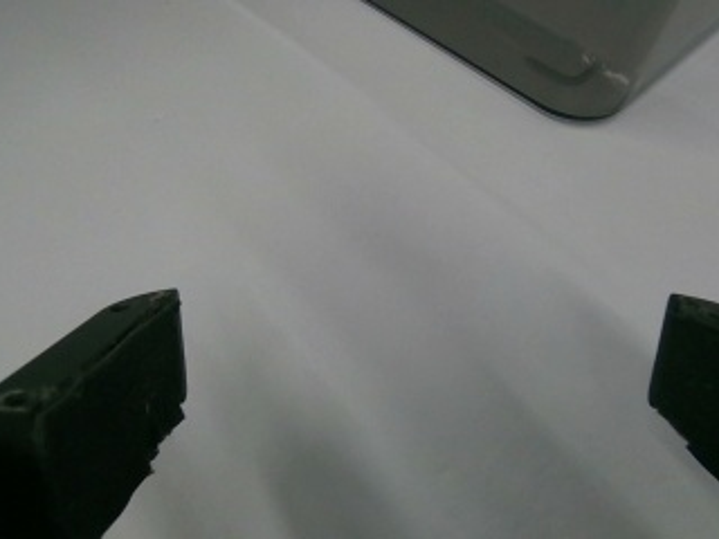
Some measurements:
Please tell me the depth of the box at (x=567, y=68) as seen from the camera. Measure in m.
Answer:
Approximately 0.183 m.
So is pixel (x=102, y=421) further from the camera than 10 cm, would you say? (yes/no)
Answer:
No
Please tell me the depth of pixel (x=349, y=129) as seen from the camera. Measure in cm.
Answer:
The depth is 17.0 cm.
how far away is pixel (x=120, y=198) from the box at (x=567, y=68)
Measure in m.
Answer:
Just about 0.166 m.
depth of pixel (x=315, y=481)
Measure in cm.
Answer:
It's roughly 11.2 cm from the lens.
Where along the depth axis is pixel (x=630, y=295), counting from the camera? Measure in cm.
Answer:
Depth: 13.5 cm.
